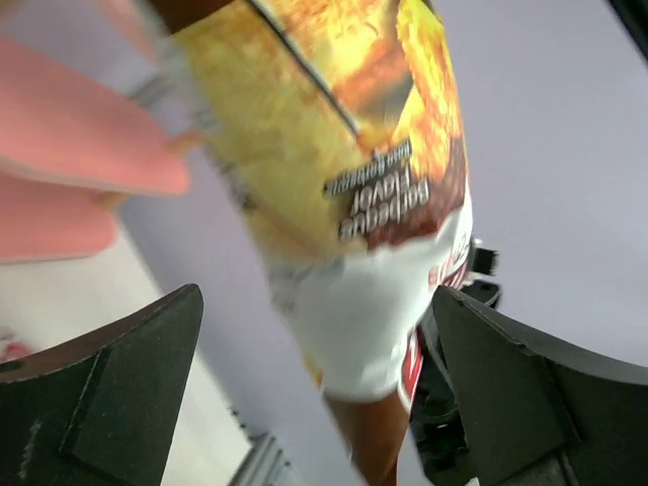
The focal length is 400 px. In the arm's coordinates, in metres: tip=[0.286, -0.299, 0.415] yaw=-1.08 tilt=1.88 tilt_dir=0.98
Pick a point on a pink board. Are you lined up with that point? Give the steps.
Pink board: pixel (71, 131)
Where the gripper would land if lowered straight down: left of the picture
Gap right in the picture ≈ -0.205 m, after correcting for the viewing angle (in raw pixels, the point is right of the landing spot)
Gap up in the picture ≈ 0.324 m
Picture right, in the arm's axes = (cos(yaw), sin(yaw)) = (cos(-1.08), sin(-1.08)) = (0.471, -0.882)
Picture up, in the arm's axes = (-sin(yaw), cos(yaw)) = (0.882, 0.471)
Move = gap right · picture right + gap up · picture up = -0.205 · (0.471, -0.882) + 0.324 · (0.882, 0.471) = (0.189, 0.333) m
New position = tip + move = (0.286, -0.299) + (0.189, 0.333) = (0.475, 0.034) m
Distance to move = √(0.189² + 0.333²) = 0.383 m
Lined up (within 0.02 m)? 0.383 ≥ 0.02, so no
